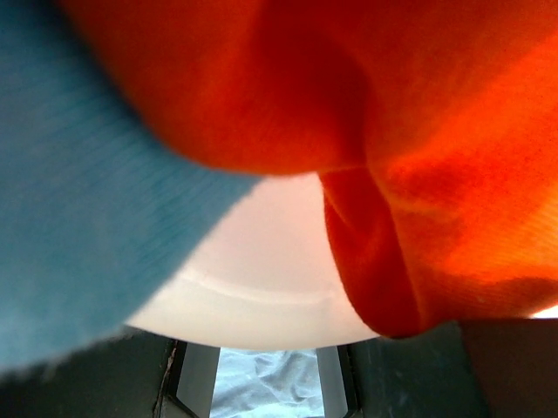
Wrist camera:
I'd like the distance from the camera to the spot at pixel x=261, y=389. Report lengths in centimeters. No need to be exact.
28 centimeters.
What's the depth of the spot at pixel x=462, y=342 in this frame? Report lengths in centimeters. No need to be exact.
3 centimeters.
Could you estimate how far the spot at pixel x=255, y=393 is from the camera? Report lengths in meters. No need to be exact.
0.28 meters.
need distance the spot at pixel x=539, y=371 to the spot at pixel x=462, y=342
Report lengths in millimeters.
6 millimeters.
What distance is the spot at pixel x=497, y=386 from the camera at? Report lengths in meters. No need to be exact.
0.03 meters.
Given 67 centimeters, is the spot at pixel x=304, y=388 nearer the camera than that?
Yes.
